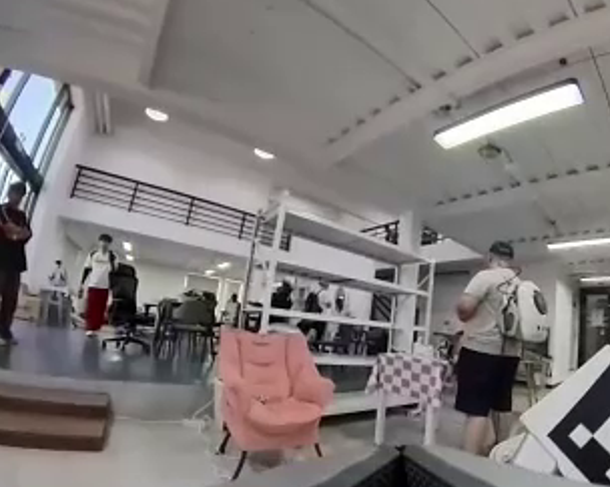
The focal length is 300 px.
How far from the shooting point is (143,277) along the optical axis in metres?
9.516

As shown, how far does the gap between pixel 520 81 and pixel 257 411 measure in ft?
9.764

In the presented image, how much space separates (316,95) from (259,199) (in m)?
6.899

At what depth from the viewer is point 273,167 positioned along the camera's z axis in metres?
7.633

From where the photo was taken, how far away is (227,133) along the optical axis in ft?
10.426

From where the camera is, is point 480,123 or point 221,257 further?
point 221,257

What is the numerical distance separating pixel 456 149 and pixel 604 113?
151.8 centimetres

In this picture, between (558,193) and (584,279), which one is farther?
(584,279)

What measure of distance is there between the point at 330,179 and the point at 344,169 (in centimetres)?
33.1

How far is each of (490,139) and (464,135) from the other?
0.744m

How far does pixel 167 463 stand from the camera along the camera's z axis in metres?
1.711

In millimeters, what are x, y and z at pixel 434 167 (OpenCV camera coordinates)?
(1490, -958, 3389)

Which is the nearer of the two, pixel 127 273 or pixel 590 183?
pixel 590 183

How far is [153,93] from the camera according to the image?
271.2 centimetres

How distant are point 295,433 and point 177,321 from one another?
9.186 ft

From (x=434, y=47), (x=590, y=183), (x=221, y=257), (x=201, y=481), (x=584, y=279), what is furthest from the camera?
(x=221, y=257)

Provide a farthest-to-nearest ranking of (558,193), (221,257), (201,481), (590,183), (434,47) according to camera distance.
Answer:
(221,257) > (558,193) > (590,183) > (434,47) > (201,481)

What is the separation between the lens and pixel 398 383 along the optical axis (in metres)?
2.002

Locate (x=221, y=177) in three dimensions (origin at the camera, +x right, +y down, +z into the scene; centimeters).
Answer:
(-238.6, -188.2, 898.3)

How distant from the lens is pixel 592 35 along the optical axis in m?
1.162

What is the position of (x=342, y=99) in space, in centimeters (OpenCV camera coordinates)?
(28.4, -132.6, 271.3)

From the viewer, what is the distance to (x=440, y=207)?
4227 mm

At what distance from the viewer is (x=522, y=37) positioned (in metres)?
1.534
